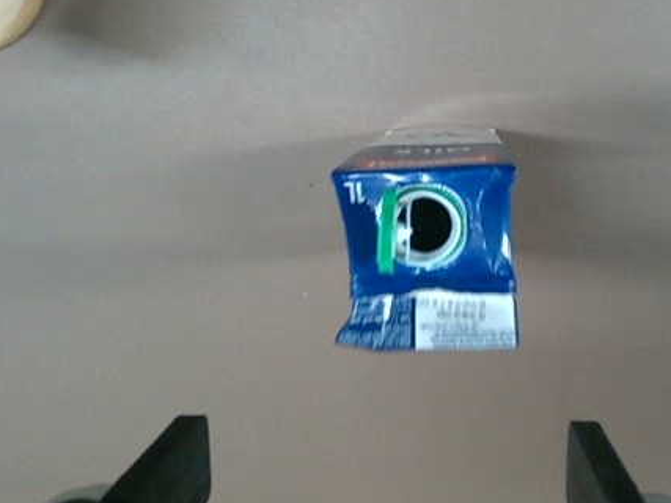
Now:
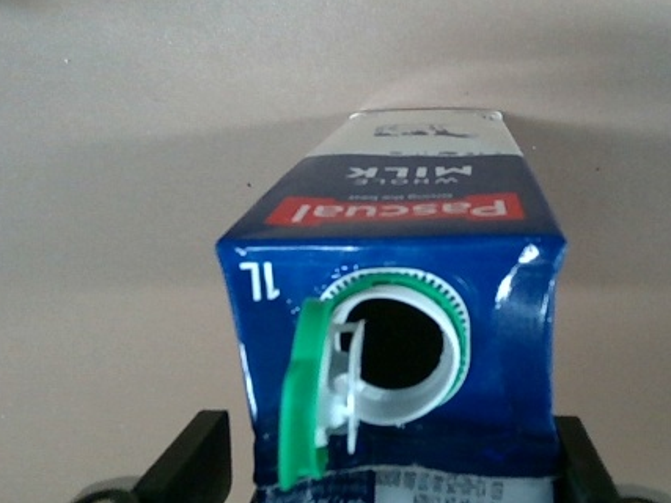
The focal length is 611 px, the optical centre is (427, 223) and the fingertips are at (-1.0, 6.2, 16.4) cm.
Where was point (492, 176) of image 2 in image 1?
[481, 150]
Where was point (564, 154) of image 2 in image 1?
[541, 159]
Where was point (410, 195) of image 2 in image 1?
[432, 158]
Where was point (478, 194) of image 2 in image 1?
[471, 155]
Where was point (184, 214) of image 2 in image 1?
[264, 207]
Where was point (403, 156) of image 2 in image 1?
[426, 145]
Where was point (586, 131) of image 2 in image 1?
[556, 141]
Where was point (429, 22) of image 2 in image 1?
[441, 66]
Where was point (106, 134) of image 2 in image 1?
[209, 149]
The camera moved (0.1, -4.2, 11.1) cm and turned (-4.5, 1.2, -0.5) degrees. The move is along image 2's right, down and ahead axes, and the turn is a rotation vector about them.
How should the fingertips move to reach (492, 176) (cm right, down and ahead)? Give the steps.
In image 1: (481, 150)
Lens distortion: small
With the camera's turn undone = (481, 150) rotated by (4.5, -1.2, 0.5) degrees = (470, 101)
Shift in y = 101 − 176 = -75 px
Pixels from centre = 101 − 223 = -122 px
Depth = (focal length × move down − pixels from centre × move ahead) ÷ shift = (611 × (-4.2) − (-122) × 11.1) ÷ (-75) = (-2566.2 − (-1354.2)) ÷ (-75) = -1212 ÷ (-75) = 16.2 cm
Right of the camera = (x − centre x) × depth ÷ focal length = (492 − 427) × 16.2 ÷ 611 = 1.7 cm
Down from the camera = (y − centre y) × depth ÷ focal length = (176 − 223) × 16.2 ÷ 611 = -1.2 cm
Offset = (right, down, depth) − fingertips = (1.7, -1.2, 16.2) − (-1.0, 6.2, 16.4) = (2.7, -7.4, -0.2) cm
Would closing now pinch that exact spot? no
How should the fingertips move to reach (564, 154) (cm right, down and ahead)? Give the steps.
In image 1: (541, 159)
Lens distortion: small
With the camera's turn undone = (541, 159) rotated by (4.5, -1.2, 0.5) degrees = (530, 111)
Shift in y = 111 − 154 = -43 px
Pixels from centre = 111 − 223 = -112 px
Depth = (focal length × move down − pixels from centre × move ahead) ÷ shift = (611 × (-4.2) − (-112) × 11.1) ÷ (-43) = (-2566.2 − (-1243.2)) ÷ (-43) = -1323 ÷ (-43) = 30.8 cm
Right of the camera = (x − centre x) × depth ÷ focal length = (564 − 427) × 30.8 ÷ 611 = 6.9 cm
Down from the camera = (y − centre y) × depth ÷ focal length = (154 − 223) × 30.8 ÷ 611 = -3.5 cm
Offset = (right, down, depth) − fingertips = (6.9, -3.5, 30.8) − (-1.0, 6.2, 16.4) = (7.9, -9.7, 14.4) cm
Would closing now pinch that exact spot? no
